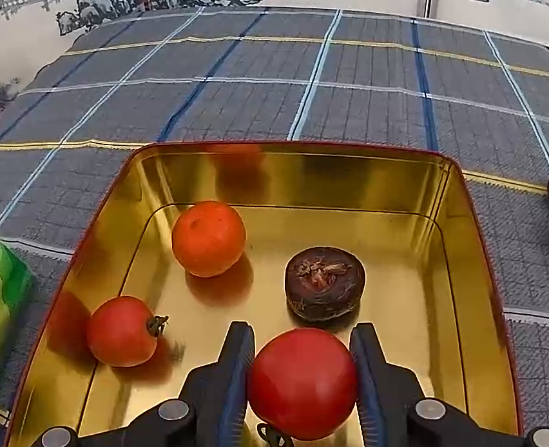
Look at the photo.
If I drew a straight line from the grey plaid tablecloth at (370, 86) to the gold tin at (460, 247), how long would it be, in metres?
0.214 metres

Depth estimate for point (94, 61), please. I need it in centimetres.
44.3 centimetres

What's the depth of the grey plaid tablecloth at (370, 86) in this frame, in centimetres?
34.0 centimetres

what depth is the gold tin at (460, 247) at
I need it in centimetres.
17.4 centimetres

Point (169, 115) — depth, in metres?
0.324 metres

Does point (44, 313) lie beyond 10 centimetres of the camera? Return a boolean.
True

